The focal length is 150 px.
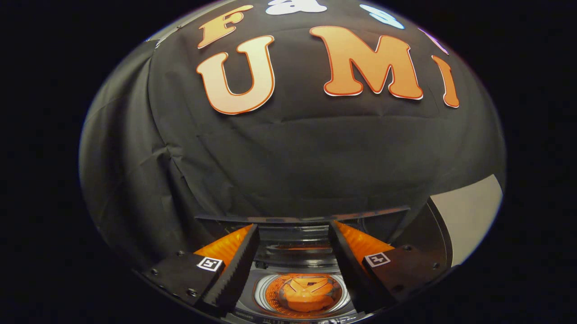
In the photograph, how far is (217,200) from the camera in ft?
2.15

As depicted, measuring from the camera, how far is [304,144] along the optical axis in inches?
19.22

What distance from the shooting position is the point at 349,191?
564 millimetres

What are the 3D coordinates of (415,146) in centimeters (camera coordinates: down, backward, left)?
(-8.2, -40.8, -48.0)

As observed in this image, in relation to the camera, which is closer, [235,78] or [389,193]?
[235,78]

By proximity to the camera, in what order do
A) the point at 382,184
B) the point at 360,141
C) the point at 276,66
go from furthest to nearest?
the point at 382,184
the point at 360,141
the point at 276,66

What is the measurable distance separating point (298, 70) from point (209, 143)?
0.48 m

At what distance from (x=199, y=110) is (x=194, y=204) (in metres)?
0.50

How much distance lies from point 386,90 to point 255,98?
434mm

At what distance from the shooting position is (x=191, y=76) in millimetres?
376

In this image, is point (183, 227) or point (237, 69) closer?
point (237, 69)

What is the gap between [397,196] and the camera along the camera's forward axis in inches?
21.25

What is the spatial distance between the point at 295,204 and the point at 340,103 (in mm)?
524

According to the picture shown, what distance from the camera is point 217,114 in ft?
1.54

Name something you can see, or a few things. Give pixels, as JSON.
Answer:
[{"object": "raised lid", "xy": [306, 216]}, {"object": "washing machine", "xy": [302, 288]}, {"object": "small square marker tag", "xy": [210, 263]}]

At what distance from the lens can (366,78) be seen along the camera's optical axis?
1.069 feet

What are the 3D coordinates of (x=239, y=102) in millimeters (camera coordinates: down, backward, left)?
(-245, -433, 183)

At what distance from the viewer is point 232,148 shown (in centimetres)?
54.5
